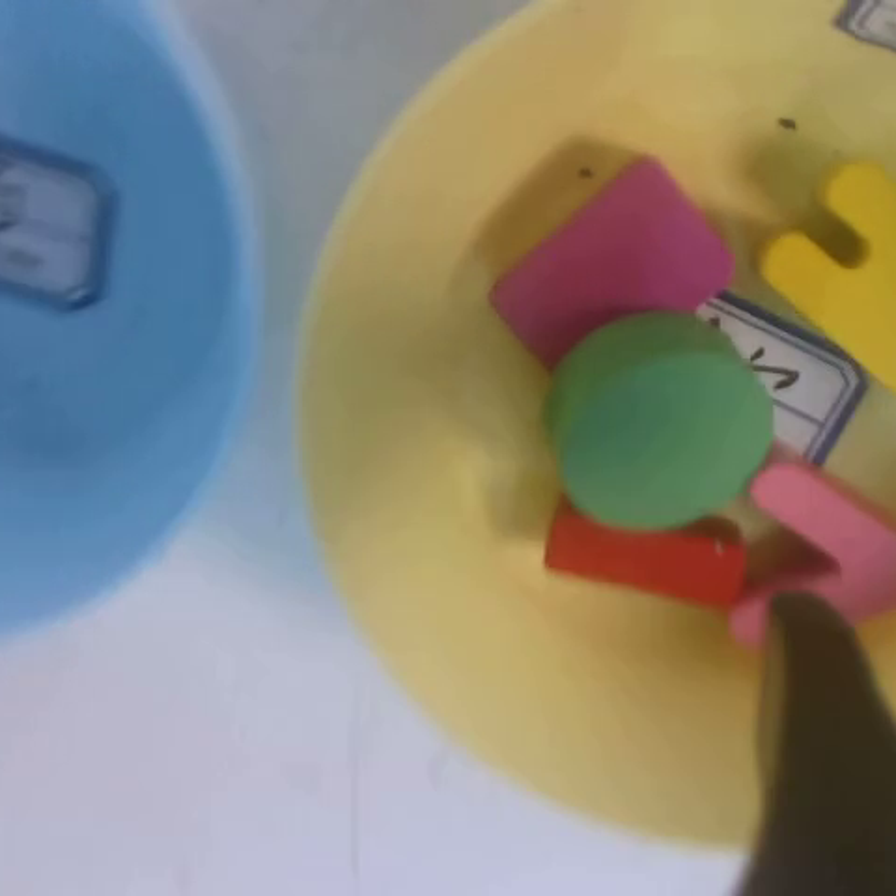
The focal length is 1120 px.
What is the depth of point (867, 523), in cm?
17.7
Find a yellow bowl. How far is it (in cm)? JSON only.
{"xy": [424, 615], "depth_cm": 16.7}
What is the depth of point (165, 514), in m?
0.156
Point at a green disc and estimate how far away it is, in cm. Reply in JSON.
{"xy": [661, 420], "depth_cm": 16.3}
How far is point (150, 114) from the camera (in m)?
0.179
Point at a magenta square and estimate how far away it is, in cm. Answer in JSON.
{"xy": [611, 252], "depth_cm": 16.7}
